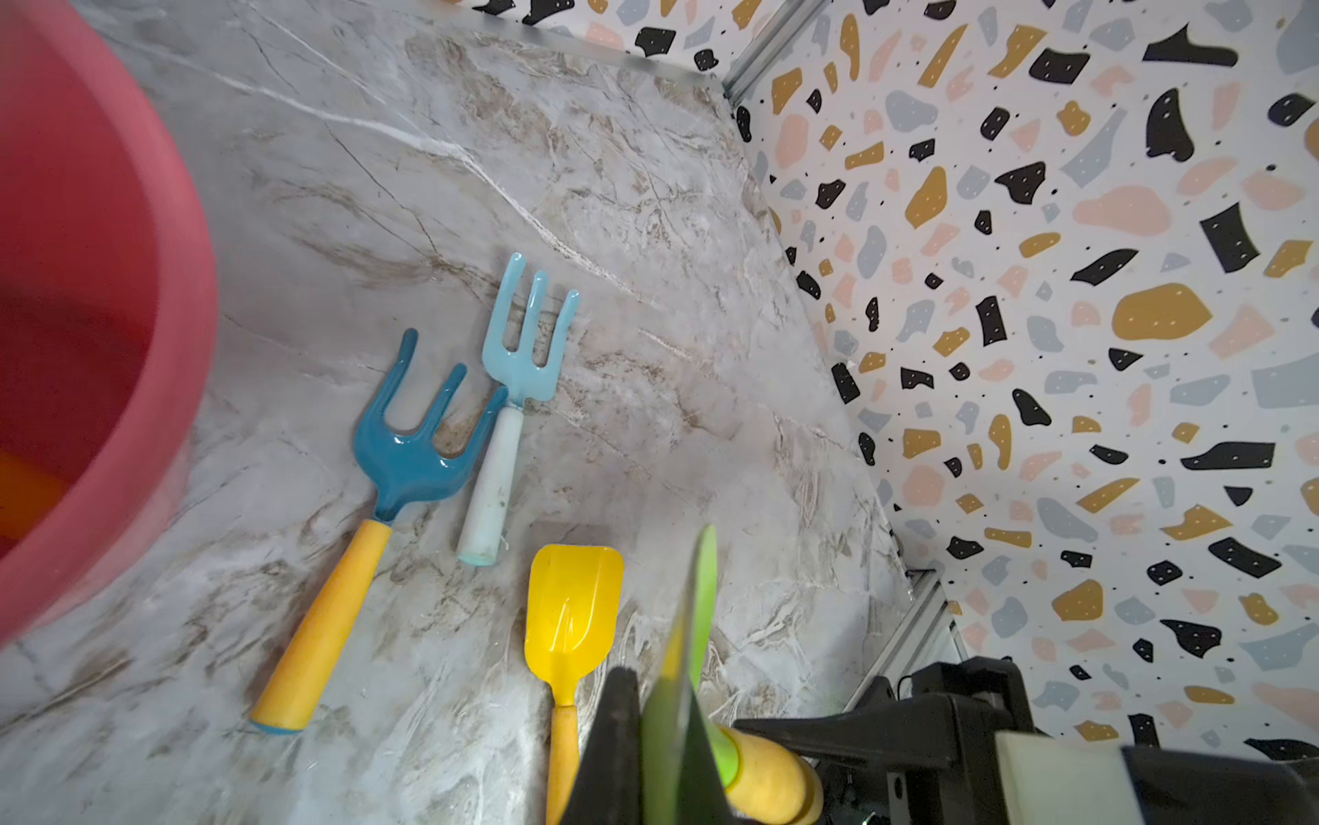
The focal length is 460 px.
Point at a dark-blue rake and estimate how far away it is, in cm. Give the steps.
Position in the image: (413, 443)
Edges: (378, 520), (458, 364)
Size in the image = sqrt((458 - 378)^2 + (520 - 364)^2) = 175 px
Actual size ≈ 10.9 cm
Distance = focal length * actual size / size in the image = 460 * 10.9 / 175 = 28.7 cm
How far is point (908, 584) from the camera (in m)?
0.633
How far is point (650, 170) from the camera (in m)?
0.506
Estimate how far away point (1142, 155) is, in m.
0.436
